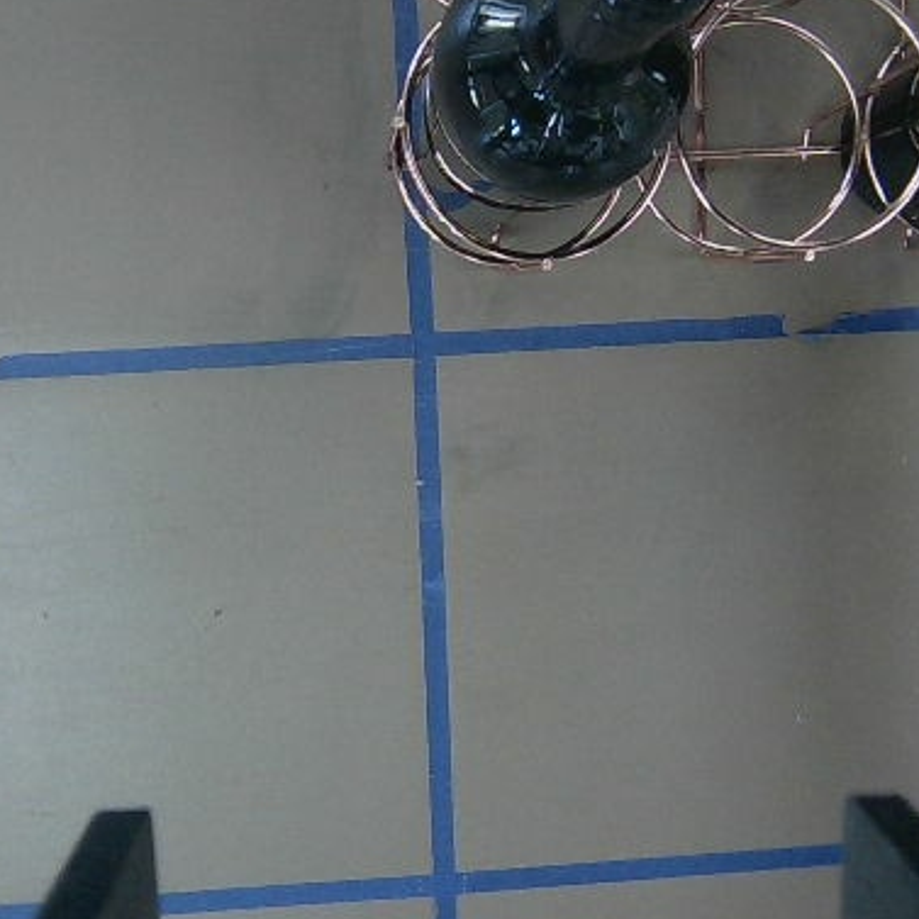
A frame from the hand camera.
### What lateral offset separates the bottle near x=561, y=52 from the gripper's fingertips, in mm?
25 right

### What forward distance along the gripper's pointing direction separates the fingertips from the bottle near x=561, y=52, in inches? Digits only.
5

